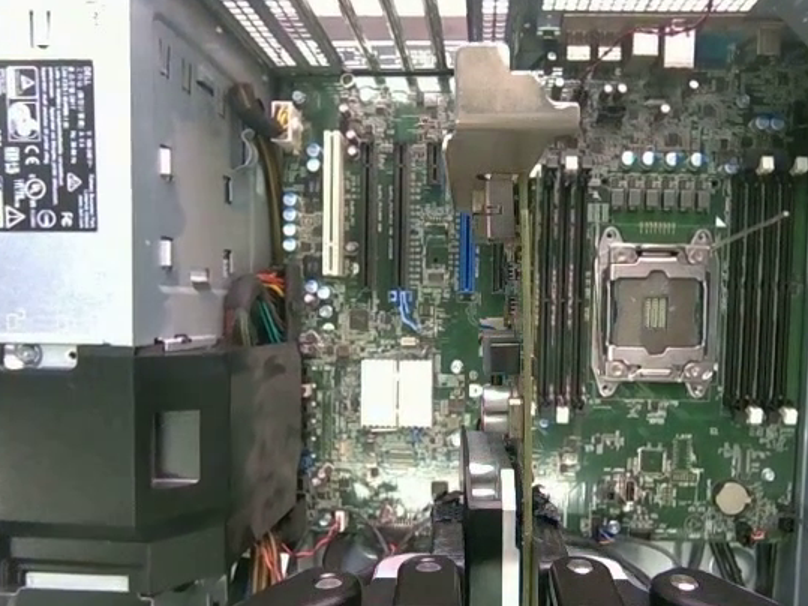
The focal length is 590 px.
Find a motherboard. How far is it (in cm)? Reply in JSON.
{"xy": [667, 254], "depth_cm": 35.8}
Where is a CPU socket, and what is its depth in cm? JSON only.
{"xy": [654, 291], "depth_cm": 35.9}
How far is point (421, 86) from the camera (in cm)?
36.0
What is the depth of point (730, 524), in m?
0.368
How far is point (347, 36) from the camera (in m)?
0.314
